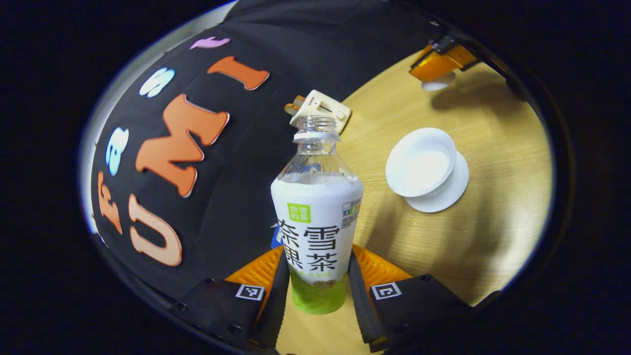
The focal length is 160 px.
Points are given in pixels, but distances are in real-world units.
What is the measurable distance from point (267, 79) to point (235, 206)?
21.11 inches

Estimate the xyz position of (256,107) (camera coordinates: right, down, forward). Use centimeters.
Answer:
(-20.9, -29.3, 48.4)

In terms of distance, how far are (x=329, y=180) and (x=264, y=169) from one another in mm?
523

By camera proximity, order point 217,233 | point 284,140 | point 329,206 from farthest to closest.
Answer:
point 284,140
point 217,233
point 329,206

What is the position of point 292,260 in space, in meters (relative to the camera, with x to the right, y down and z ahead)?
(-0.015, 0.063, 0.095)

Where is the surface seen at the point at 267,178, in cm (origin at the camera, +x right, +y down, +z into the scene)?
(-17.7, -0.5, 56.9)

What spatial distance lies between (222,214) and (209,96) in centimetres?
48.1

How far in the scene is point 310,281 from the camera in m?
0.093

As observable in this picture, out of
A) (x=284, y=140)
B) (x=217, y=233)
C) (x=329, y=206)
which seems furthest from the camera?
(x=284, y=140)

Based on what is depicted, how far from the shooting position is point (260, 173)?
556 mm

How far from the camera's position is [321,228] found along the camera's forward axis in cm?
8.0

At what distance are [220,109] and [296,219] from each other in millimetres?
569

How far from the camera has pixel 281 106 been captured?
1.689ft

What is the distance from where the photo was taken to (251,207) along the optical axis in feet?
1.731

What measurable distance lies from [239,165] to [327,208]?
52.4 cm

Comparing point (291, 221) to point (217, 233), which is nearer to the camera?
point (291, 221)

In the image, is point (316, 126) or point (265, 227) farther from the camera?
point (265, 227)

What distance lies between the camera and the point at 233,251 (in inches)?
18.55

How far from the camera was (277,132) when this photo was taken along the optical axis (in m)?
0.557

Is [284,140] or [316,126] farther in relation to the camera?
[284,140]

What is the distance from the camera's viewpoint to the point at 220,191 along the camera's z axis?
47.6 cm

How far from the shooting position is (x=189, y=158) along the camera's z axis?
0.418 m
